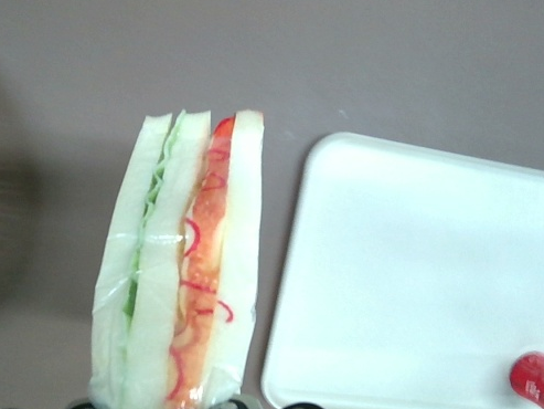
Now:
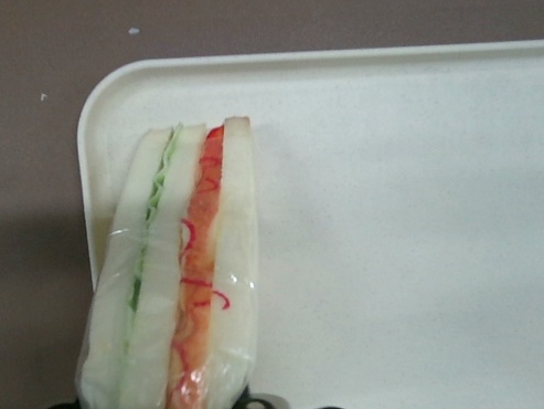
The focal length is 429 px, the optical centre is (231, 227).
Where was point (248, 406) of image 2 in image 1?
on the gripper
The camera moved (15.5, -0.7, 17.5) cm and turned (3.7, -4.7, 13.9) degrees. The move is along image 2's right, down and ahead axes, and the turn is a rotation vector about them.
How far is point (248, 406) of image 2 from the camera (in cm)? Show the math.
Same point in image 1: it moves with the camera, so can't triangulate
Estimated depth ≈ 12.0 cm
